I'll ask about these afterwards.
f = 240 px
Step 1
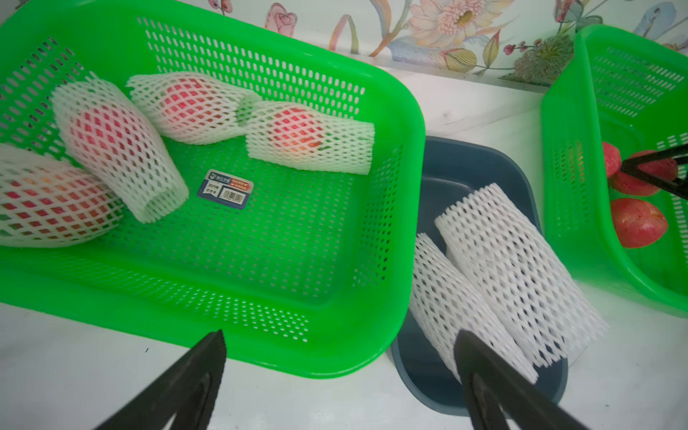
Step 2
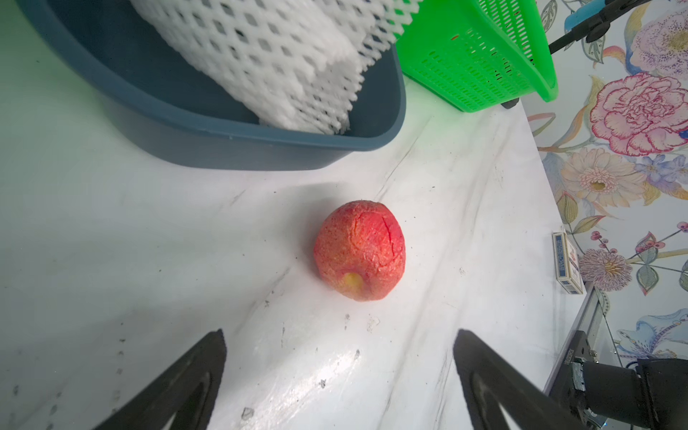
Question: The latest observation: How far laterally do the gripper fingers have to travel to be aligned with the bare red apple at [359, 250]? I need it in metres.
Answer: 0.009 to the right

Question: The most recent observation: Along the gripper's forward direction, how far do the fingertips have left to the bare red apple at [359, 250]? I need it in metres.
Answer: 0.035

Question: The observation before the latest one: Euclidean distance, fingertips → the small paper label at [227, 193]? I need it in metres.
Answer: 0.229

